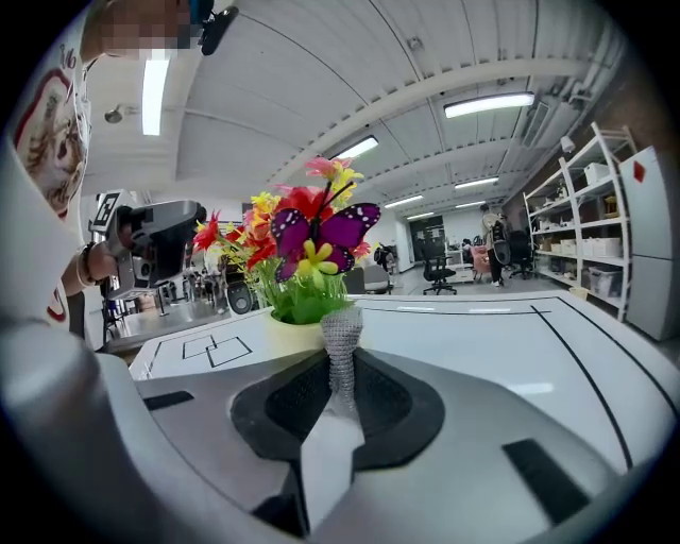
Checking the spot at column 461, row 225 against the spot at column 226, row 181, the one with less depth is the spot at column 226, row 181.
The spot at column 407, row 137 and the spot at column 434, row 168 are 1.61 meters apart.
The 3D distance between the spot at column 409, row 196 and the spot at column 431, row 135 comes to 2.90 meters.
